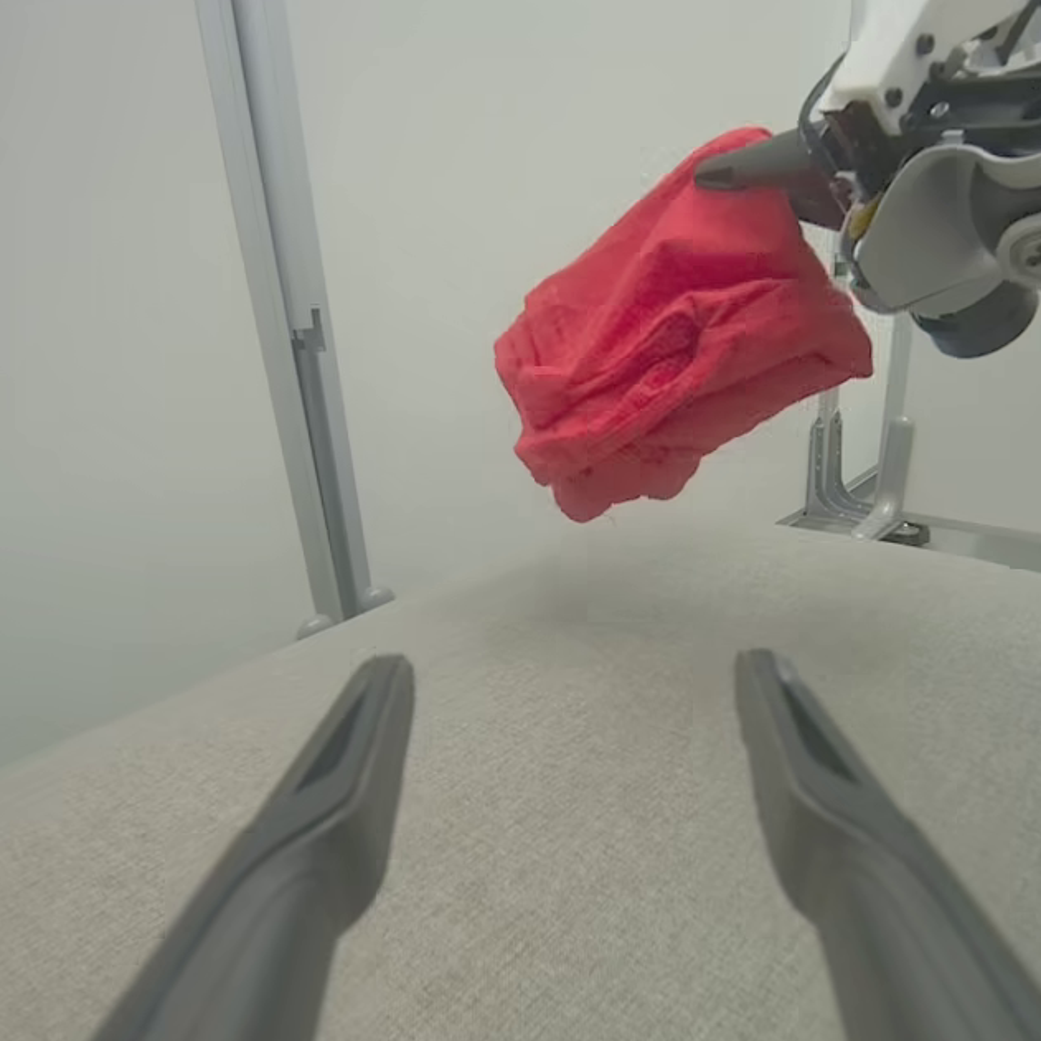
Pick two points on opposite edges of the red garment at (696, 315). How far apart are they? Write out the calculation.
Physical size ~ 14.5 cm
Edges: (520, 424), (809, 246)
Size in the image = sqrt((809 - 520)**2 + (424 - 246)**2) = 339 px
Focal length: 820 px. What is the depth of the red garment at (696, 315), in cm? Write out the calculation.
Distance = focal length * physical size / size in the image = 820 * 14.5 / 339 = 35.1 cm
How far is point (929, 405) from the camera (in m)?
1.29
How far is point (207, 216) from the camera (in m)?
0.59
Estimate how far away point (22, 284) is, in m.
0.51
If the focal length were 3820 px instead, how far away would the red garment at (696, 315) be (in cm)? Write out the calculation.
Distance = focal length * physical size / size in the image = 3820 * 14.5 / 339 = 163.4 cm
